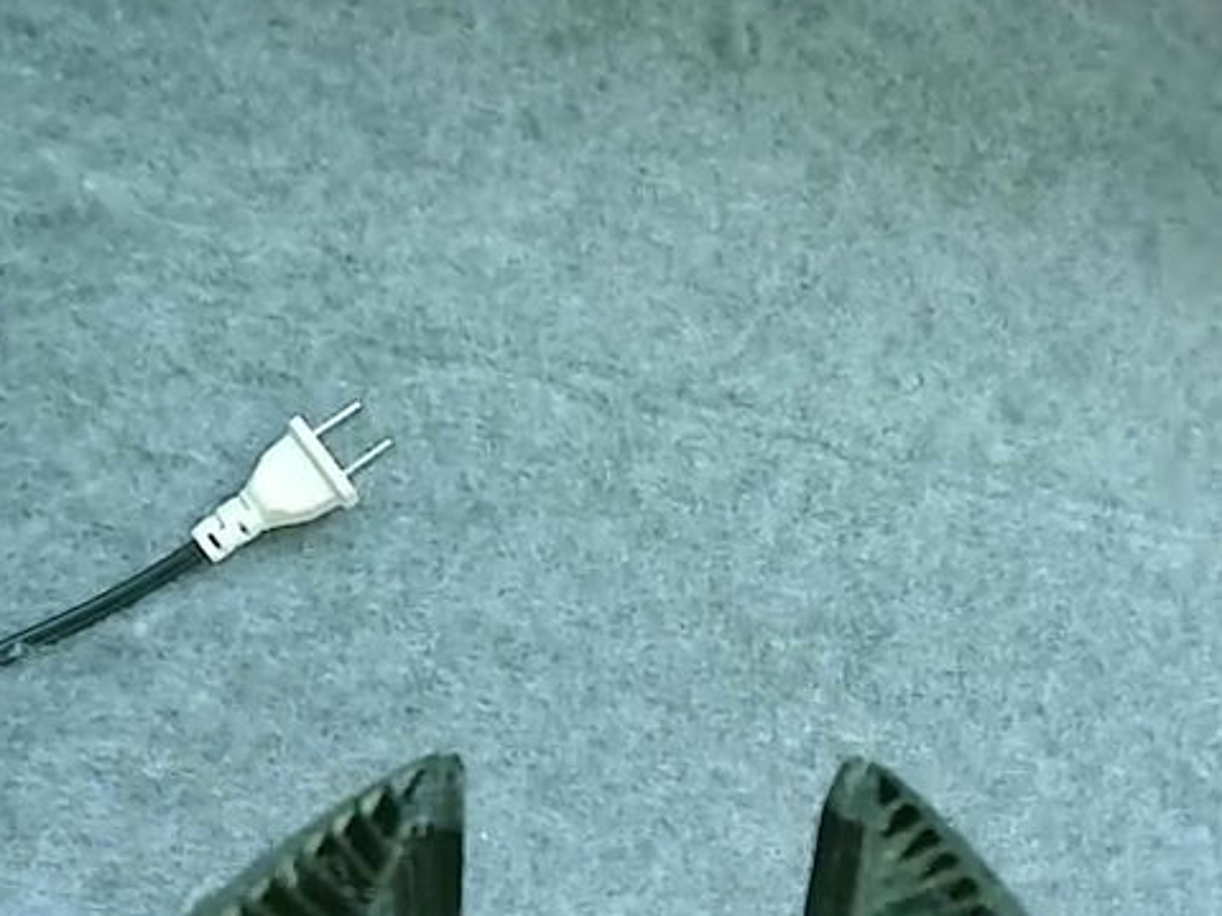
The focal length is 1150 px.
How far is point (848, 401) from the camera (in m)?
0.335
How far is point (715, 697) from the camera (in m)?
0.312
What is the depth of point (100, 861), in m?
0.265
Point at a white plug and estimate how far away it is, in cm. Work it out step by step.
Location: (299, 480)
Opposite edges: (261, 460), (322, 515)
Apparent span = √((322 − 261)² + (515 − 460)²) = 82 px
Real span ≈ 1.9 cm
Distance = focal length × real span / apparent span = 1150 × 1.9 / 82 = 26.6 cm
